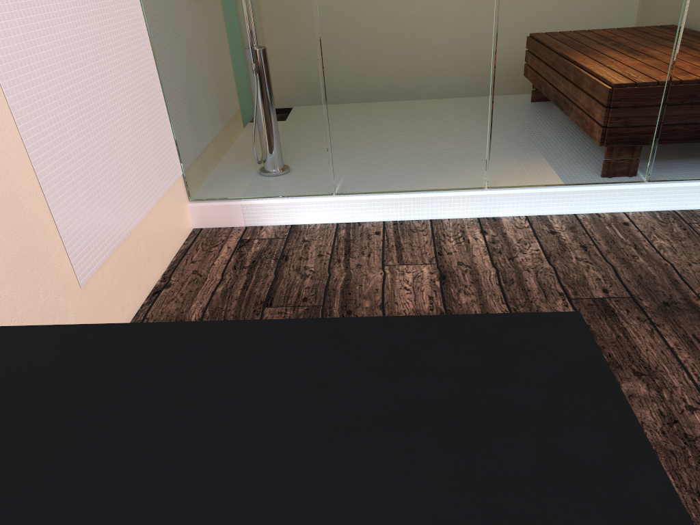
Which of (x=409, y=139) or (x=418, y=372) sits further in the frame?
(x=409, y=139)

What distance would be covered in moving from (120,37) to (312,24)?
2.34ft

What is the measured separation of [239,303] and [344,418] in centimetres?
177

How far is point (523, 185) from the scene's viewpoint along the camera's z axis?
8.77 feet

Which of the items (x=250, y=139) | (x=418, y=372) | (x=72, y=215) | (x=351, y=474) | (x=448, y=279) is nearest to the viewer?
(x=351, y=474)

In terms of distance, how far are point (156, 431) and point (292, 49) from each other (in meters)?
2.22

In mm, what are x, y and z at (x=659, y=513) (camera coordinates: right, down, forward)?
(194, 142, 379)

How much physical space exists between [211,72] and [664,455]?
2107mm

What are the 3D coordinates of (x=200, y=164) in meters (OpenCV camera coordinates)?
(-0.66, -0.54, 2.69)

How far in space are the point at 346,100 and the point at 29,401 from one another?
2.20 metres

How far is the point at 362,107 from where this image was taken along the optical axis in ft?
8.29

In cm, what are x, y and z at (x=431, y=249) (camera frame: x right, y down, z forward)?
(33, -15, 249)

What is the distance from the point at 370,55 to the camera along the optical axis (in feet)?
7.94

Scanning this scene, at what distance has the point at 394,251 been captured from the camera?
2497 mm

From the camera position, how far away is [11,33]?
154 centimetres

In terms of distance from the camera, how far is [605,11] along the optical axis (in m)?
2.29

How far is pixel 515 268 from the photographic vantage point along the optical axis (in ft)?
7.55

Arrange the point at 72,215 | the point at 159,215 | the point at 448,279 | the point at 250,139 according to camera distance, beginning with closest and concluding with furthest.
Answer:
the point at 72,215 < the point at 448,279 < the point at 159,215 < the point at 250,139

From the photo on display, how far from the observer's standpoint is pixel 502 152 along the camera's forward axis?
2.60m

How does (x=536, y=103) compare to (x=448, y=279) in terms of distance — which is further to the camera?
(x=536, y=103)

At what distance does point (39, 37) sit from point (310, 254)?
1.23 m

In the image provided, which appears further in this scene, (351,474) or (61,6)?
(61,6)

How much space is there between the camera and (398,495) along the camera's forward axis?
15.9 inches
